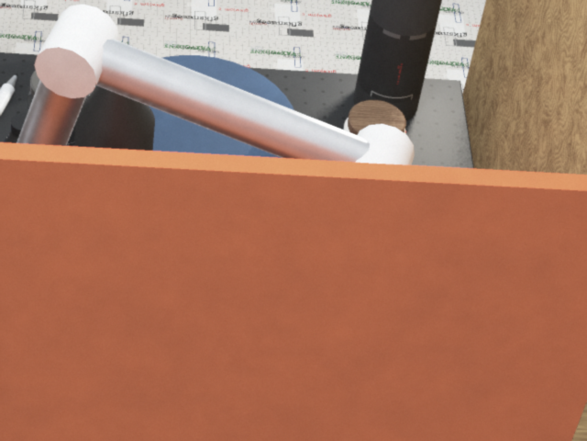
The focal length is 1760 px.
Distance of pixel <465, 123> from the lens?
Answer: About 2.36 m.
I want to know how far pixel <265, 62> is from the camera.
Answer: About 3.33 m.
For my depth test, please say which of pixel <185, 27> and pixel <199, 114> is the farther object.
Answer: Pixel <185, 27>.
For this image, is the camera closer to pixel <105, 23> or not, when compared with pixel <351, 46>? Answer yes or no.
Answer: Yes.
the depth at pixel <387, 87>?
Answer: About 2.29 m.
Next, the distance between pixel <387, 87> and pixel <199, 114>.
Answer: About 0.62 m.
